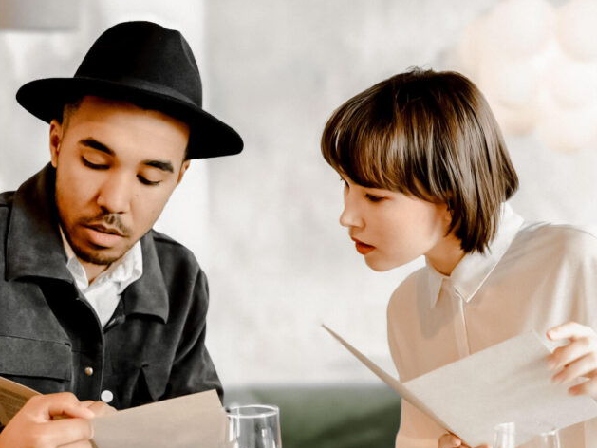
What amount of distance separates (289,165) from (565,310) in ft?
5.64

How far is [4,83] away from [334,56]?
1.16m

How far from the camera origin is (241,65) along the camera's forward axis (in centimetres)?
326

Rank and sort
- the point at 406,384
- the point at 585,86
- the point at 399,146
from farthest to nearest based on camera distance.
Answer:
the point at 585,86 > the point at 399,146 > the point at 406,384

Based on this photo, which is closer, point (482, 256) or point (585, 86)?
point (482, 256)

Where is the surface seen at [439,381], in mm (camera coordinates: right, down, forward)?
(184, 204, 1229)

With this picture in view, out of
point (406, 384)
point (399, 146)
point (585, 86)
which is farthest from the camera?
point (585, 86)

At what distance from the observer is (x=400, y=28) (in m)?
3.18

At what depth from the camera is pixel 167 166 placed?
67.3 inches

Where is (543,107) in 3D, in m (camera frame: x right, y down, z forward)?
(0.80, -0.38, 3.05)

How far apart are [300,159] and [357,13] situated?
53 cm

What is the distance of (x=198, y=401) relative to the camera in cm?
125

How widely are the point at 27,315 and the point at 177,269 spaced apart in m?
0.35

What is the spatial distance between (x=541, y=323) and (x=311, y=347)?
5.45 feet

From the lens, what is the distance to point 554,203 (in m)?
3.09

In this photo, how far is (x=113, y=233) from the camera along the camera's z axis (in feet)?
5.51

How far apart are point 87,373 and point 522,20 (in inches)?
77.0

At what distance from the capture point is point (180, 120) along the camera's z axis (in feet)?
5.71

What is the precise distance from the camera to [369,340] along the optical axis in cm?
322

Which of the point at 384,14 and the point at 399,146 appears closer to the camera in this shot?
the point at 399,146

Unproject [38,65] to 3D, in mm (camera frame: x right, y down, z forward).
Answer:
(-907, -555, 3319)

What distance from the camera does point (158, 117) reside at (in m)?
1.70

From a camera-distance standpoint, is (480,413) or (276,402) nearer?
(480,413)
